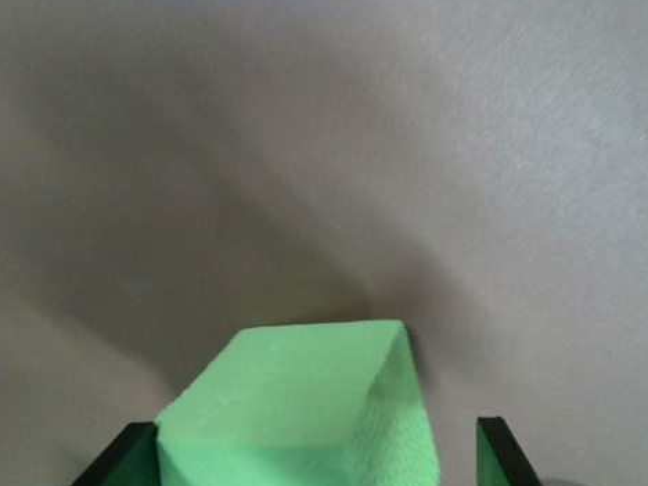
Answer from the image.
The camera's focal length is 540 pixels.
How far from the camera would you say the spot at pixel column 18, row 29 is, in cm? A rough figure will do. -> 17 centimetres
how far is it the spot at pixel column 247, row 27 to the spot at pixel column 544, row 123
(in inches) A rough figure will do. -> 4 inches
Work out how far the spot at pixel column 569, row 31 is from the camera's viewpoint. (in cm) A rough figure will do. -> 15 centimetres
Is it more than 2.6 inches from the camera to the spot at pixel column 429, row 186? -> yes
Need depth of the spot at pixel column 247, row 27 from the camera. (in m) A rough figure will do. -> 0.16 metres
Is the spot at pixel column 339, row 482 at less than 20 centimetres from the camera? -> yes
